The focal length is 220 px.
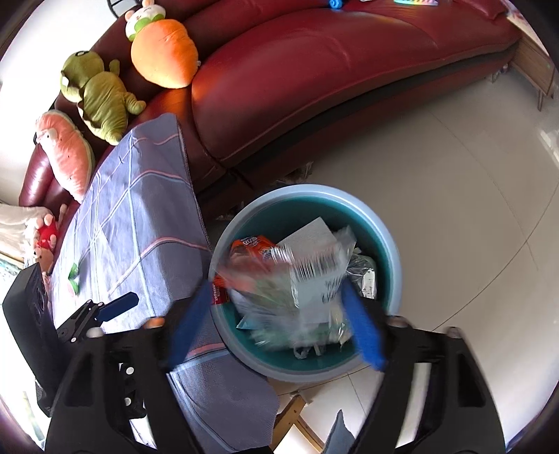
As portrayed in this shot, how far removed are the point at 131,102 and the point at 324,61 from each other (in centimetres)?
70.7

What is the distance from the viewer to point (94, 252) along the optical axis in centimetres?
34.1

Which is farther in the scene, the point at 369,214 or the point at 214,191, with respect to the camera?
the point at 214,191

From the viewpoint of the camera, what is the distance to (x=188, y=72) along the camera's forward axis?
1.896 feet

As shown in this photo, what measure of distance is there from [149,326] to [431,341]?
0.375 feet

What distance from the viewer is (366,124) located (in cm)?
55.3

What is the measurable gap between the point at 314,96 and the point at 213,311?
0.45 metres

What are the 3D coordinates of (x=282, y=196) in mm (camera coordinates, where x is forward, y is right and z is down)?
(269, 7, -37)

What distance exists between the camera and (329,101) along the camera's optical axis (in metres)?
0.43

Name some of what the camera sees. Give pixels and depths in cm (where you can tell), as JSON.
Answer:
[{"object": "clear plastic wrapper", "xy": [314, 279]}, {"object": "red sofa", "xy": [349, 87], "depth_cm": 40.4}, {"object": "teal bin", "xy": [391, 244], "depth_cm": 19.9}]

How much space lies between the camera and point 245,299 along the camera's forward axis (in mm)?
229

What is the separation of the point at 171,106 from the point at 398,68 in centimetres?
66.7

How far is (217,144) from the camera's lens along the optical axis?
445 millimetres

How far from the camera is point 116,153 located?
454mm

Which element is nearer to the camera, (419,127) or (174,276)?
(174,276)

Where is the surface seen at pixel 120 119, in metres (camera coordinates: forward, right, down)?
(0.582, -0.594, -0.404)

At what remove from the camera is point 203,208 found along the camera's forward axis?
63.6 centimetres

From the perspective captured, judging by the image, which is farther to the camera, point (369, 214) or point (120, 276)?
point (120, 276)
